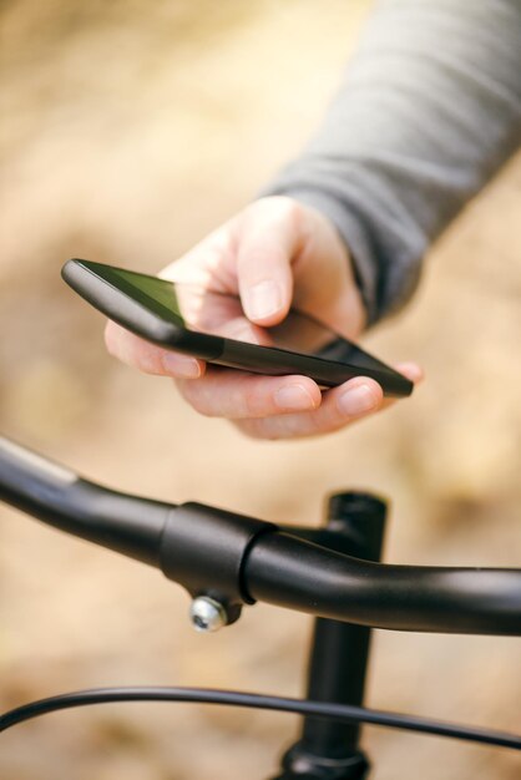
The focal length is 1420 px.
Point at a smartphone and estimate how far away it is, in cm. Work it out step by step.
Pixel: (203, 324)
Endpoints: (64, 277), (410, 386)
Size in the image = √((410 − 64)² + (386 − 277)²) = 363 px
Actual size ≈ 12.5 cm
Distance from the camera = focal length × actual size ÷ size in the image = 1420 × 12.5 ÷ 363 = 48.9 cm
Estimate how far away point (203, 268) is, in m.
0.64
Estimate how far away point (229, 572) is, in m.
0.44
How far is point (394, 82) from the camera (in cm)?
72.5
